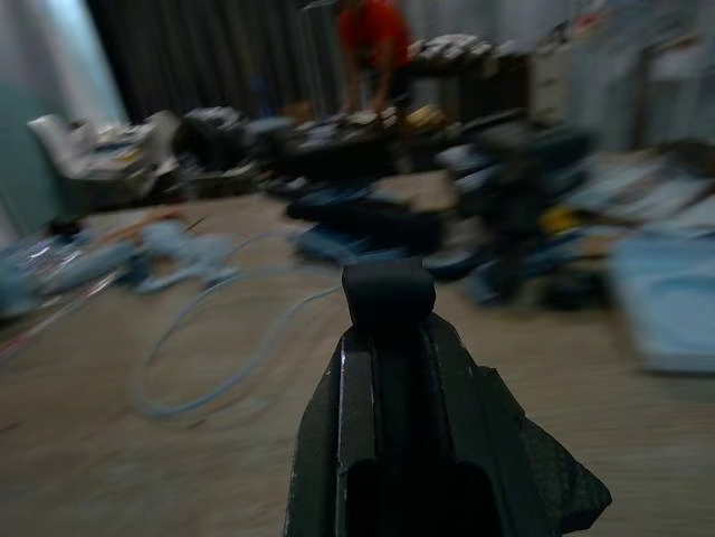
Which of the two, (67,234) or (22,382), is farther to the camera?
(67,234)

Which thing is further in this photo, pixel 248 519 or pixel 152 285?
pixel 152 285

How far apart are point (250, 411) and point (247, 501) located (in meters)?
0.07

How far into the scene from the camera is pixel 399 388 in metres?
0.08

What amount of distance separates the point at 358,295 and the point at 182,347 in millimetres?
309

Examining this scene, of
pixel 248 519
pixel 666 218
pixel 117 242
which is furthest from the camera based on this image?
pixel 117 242

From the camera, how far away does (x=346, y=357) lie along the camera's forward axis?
3.40 inches

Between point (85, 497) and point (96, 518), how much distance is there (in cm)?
1.9

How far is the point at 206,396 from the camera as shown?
0.30 m

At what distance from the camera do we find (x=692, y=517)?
0.606ft

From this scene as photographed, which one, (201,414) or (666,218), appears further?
(666,218)

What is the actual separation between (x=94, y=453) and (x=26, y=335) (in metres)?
0.22

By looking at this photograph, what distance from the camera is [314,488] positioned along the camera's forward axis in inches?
2.50

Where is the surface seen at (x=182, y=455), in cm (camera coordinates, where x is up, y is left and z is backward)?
(-10.9, 9.8, -25.6)

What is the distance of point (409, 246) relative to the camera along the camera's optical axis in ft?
1.44

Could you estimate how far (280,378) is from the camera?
0.31 metres

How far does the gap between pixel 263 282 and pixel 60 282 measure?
0.22m

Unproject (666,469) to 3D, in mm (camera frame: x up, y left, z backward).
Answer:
(-93, -140, -205)

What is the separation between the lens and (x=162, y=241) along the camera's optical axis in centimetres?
54.5

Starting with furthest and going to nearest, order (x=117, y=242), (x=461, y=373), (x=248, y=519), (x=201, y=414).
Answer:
(x=117, y=242) > (x=201, y=414) > (x=248, y=519) > (x=461, y=373)

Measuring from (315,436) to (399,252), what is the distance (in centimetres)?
37.4

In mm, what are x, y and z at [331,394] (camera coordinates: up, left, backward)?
(-24, 5, -84)

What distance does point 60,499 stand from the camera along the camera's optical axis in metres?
0.24
